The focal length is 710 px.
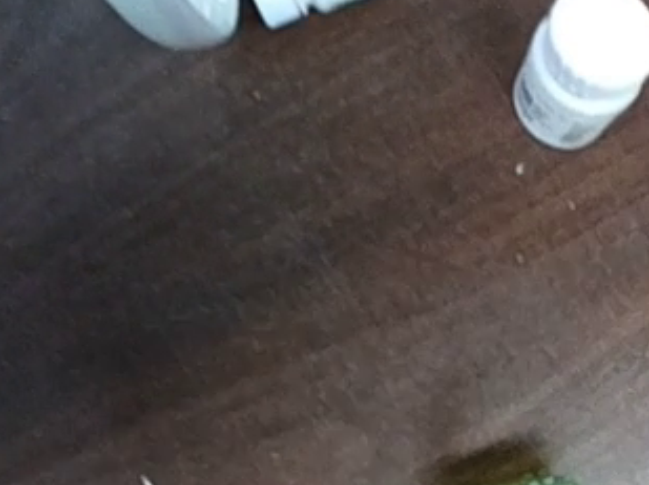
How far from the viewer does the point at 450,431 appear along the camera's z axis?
21.5cm

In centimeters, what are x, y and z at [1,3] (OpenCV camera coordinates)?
(-12.8, -9.9, 25.4)

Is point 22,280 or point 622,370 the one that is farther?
point 22,280

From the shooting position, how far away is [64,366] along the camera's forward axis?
0.232 m

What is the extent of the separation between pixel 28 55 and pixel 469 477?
0.720 feet

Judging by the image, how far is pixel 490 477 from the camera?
211mm

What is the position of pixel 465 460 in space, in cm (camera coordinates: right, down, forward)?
(4.5, 6.8, 21.3)

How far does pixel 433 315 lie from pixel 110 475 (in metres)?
0.122

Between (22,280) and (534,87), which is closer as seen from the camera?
(534,87)

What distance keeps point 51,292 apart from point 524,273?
16.0 centimetres

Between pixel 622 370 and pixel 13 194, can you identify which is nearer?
pixel 622 370

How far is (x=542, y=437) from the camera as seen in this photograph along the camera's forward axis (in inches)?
8.30

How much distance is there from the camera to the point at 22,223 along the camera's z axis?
0.789 feet

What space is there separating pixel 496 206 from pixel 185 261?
103 millimetres

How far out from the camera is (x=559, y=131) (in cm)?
20.6

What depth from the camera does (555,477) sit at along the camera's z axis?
0.681 feet

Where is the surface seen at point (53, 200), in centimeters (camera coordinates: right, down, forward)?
(-9.6, -1.6, 24.0)

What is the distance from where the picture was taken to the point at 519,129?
0.224 m

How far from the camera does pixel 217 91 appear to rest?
238mm

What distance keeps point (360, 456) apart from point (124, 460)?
80 millimetres

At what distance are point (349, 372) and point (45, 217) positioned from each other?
0.121 metres
